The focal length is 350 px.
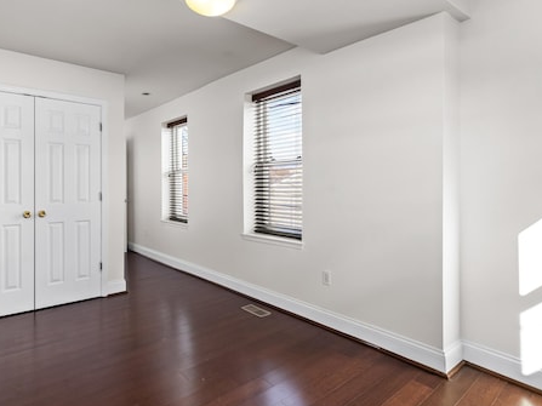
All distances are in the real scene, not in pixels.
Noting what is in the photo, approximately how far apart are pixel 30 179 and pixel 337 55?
10.3ft

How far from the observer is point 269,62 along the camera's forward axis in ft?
11.7

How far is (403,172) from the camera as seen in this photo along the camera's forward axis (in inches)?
102

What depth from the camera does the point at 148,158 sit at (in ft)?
18.7

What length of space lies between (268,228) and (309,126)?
1.23m

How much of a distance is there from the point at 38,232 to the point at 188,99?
99.4 inches

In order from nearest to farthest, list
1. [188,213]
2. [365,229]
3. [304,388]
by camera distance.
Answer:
[304,388] < [365,229] < [188,213]

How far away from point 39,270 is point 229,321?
79.2 inches

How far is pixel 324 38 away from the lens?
2707 mm

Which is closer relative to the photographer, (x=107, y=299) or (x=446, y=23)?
(x=446, y=23)

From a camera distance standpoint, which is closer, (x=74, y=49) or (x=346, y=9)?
(x=346, y=9)

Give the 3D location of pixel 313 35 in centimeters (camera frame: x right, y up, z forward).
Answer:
(31, 127, 264)

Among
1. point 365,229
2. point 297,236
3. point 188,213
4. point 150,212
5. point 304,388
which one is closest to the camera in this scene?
point 304,388

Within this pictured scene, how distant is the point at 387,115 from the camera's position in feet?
8.70

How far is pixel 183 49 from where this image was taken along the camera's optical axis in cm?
325

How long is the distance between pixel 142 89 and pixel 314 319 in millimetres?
3538

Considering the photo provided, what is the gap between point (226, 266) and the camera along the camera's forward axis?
4163 millimetres

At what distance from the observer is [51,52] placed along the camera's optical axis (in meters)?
3.19

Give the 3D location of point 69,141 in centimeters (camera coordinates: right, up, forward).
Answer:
(-215, 66, 350)

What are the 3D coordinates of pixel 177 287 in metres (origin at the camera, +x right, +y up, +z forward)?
(-1.13, -1.01, 4.12)

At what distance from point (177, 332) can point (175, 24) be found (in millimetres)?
2558

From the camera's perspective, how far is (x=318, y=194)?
316cm

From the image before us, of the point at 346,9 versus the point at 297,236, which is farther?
the point at 297,236
